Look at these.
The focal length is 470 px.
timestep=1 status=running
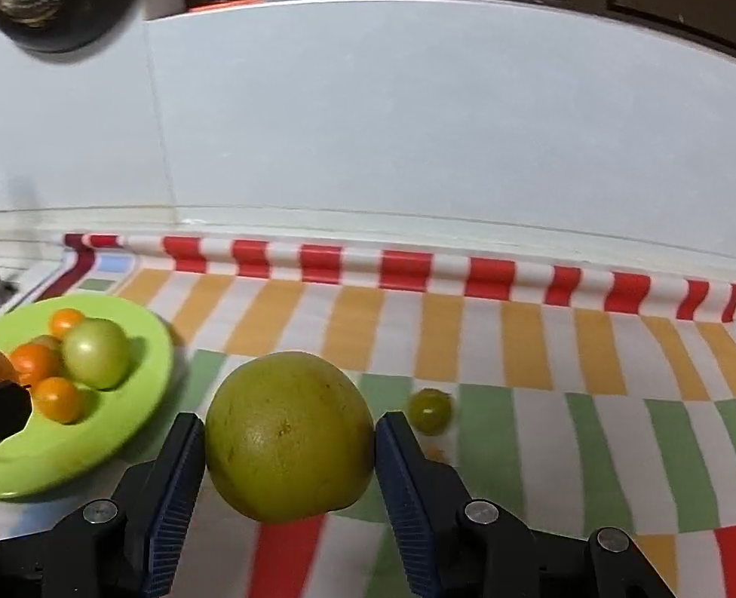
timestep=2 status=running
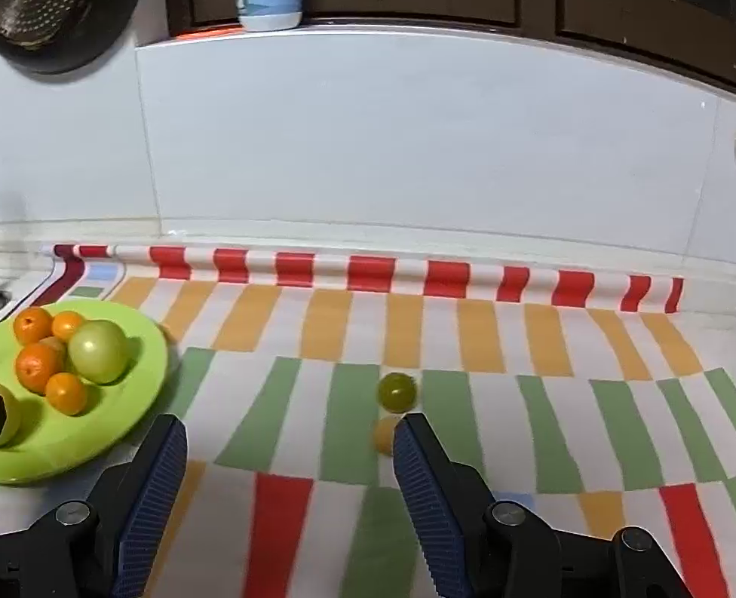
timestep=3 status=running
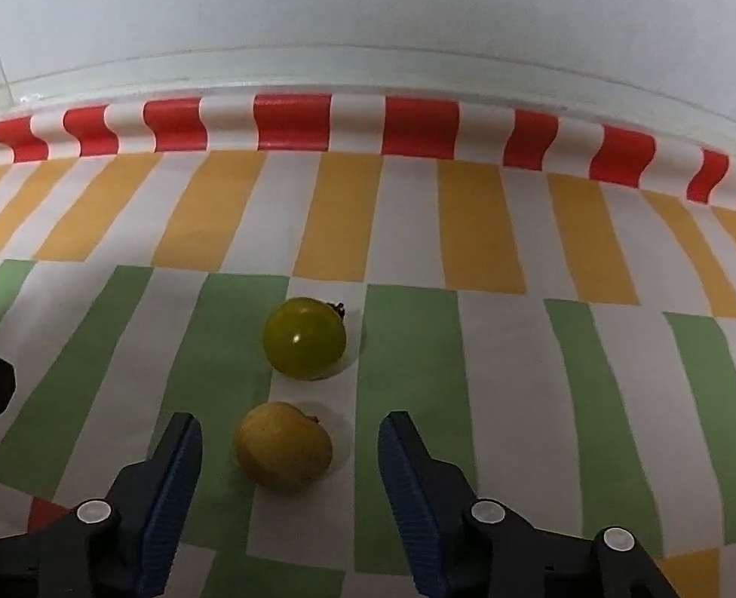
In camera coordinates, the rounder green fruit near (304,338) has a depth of 15 cm.
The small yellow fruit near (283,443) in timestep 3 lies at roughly 12 cm from the camera.
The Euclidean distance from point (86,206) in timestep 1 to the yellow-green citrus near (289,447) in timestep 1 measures 46 cm.
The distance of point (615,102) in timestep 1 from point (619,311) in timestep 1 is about 18 cm.
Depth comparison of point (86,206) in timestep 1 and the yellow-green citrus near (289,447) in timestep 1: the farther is point (86,206) in timestep 1.
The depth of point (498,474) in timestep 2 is 28 cm.
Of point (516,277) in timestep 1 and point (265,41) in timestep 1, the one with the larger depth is point (516,277) in timestep 1.
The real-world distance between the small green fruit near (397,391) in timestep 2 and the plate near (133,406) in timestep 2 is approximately 19 cm.
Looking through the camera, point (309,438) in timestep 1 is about 11 cm away.
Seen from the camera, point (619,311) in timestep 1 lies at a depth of 39 cm.
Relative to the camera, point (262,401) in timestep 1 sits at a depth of 11 cm.
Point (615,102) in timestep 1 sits 32 cm from the camera.
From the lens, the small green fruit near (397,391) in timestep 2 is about 32 cm away.
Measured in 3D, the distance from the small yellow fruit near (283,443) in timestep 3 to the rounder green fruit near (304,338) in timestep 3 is 4 cm.
